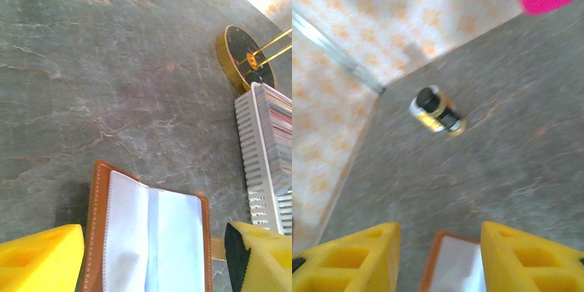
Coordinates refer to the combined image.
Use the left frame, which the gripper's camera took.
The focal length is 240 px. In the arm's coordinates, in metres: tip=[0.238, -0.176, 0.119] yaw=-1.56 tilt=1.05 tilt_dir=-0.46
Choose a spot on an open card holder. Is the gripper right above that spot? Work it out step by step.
Open card holder: pixel (149, 237)
Where the gripper would land: (60, 245)
Offset right in the picture ~ 0.072 m
Offset up in the picture ~ 0.007 m
Picture right, in the arm's axes = (cos(yaw), sin(yaw)) = (cos(-1.56), sin(-1.56)) = (0.011, -1.000)
Picture up, in the arm's axes = (-sin(yaw), cos(yaw)) = (1.000, 0.011)
Move = offset right * picture right + offset up * picture up = 0.072 * (0.011, -1.000) + 0.007 * (1.000, 0.011) = (0.008, -0.072) m
Goal = tip + move = (0.238, -0.176) + (0.008, -0.072) = (0.246, -0.248) m
Distance to move = sqrt(0.008**2 + (-0.072)**2) = 0.072 m
Lined up (within 0.02 m)? 0.072 >= 0.02, so no
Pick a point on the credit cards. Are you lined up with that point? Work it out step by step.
Credit cards: pixel (286, 131)
Where the gripper would land: (60, 245)
Offset right in the picture ~ 0.277 m
Offset up in the picture ~ 0.155 m
Picture right, in the arm's axes = (cos(yaw), sin(yaw)) = (cos(-1.56), sin(-1.56)) = (0.011, -1.000)
Picture up, in the arm's axes = (-sin(yaw), cos(yaw)) = (1.000, 0.011)
Move = offset right * picture right + offset up * picture up = 0.277 * (0.011, -1.000) + 0.155 * (1.000, 0.011) = (0.158, -0.275) m
Goal = tip + move = (0.238, -0.176) + (0.158, -0.275) = (0.396, -0.451) m
Distance to move = sqrt(0.158**2 + (-0.275)**2) = 0.317 m
Lined up (within 0.02 m)? 0.317 >= 0.02, so no
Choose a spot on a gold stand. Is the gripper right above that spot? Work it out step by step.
Gold stand: pixel (244, 58)
Where the gripper would land: (60, 245)
Offset right in the picture ~ 0.269 m
Offset up in the picture ~ 0.315 m
Picture right, in the arm's axes = (cos(yaw), sin(yaw)) = (cos(-1.56), sin(-1.56)) = (0.011, -1.000)
Picture up, in the arm's axes = (-sin(yaw), cos(yaw)) = (1.000, 0.011)
Move = offset right * picture right + offset up * picture up = 0.269 * (0.011, -1.000) + 0.315 * (1.000, 0.011) = (0.318, -0.266) m
Goal = tip + move = (0.238, -0.176) + (0.318, -0.266) = (0.556, -0.442) m
Distance to move = sqrt(0.318**2 + (-0.266)**2) = 0.415 m
Lined up (within 0.02 m)? 0.415 >= 0.02, so no
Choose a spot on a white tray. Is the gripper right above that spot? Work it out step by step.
White tray: pixel (248, 146)
Where the gripper would land: (60, 245)
Offset right in the picture ~ 0.239 m
Offset up in the picture ~ 0.135 m
Picture right, in the arm's axes = (cos(yaw), sin(yaw)) = (cos(-1.56), sin(-1.56)) = (0.011, -1.000)
Picture up, in the arm's axes = (-sin(yaw), cos(yaw)) = (1.000, 0.011)
Move = offset right * picture right + offset up * picture up = 0.239 * (0.011, -1.000) + 0.135 * (1.000, 0.011) = (0.138, -0.238) m
Goal = tip + move = (0.238, -0.176) + (0.138, -0.238) = (0.376, -0.414) m
Distance to move = sqrt(0.138**2 + (-0.238)**2) = 0.275 m
Lined up (within 0.02 m)? 0.275 >= 0.02, so no
